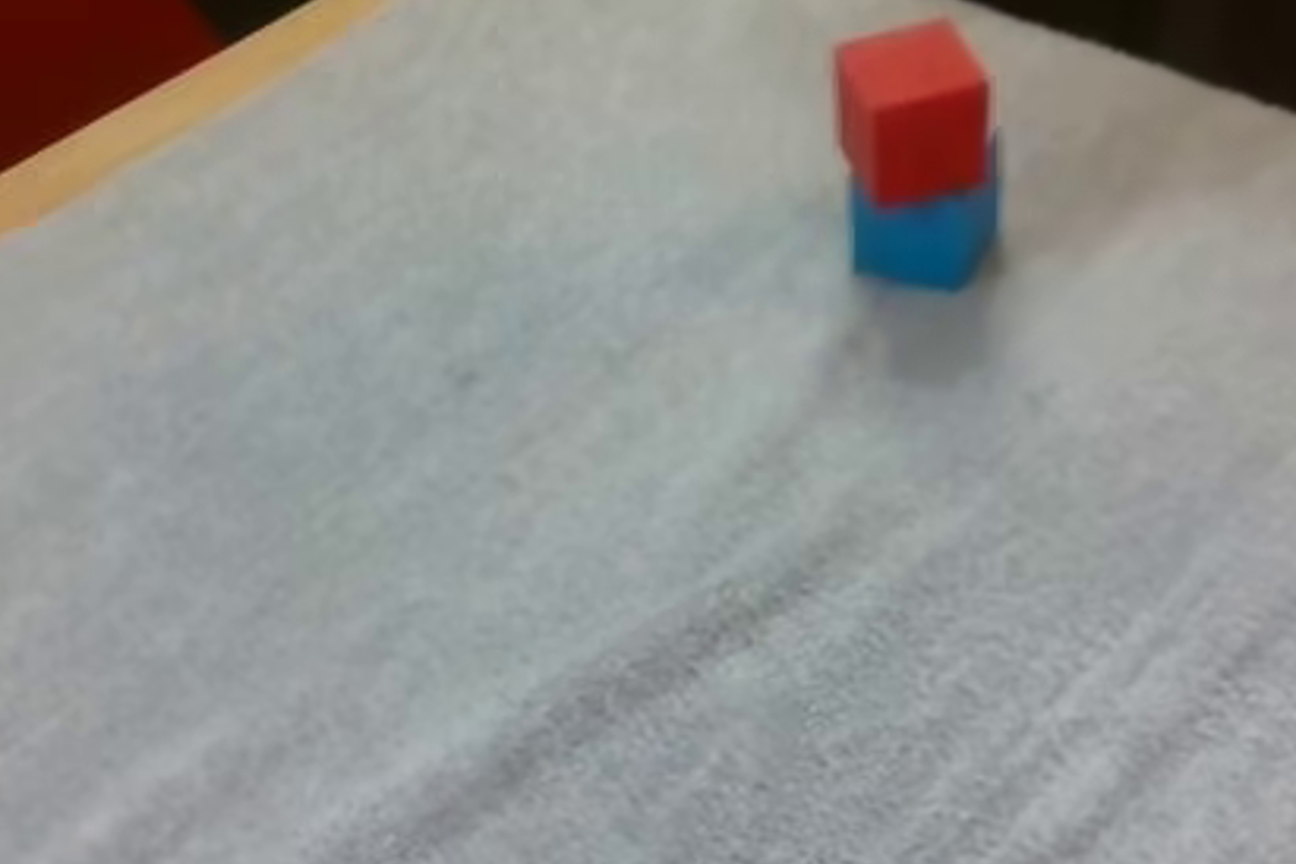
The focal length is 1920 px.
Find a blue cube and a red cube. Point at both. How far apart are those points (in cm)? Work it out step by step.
Blue cube: pixel (922, 238), depth: about 60.3 cm
Red cube: pixel (912, 89), depth: about 58.3 cm
Gap in the image plane: about 4.2 cm
Depth gap = 60.3 - 58.3 = 2.0 cm
Total distance = sqrt(gap in the image plane^2 + depth gap^2) = sqrt(4.2^2 + 2.0^2) = 4.7 cm
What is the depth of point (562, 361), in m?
0.590
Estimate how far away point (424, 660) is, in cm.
50.9
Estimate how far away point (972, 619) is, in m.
0.511
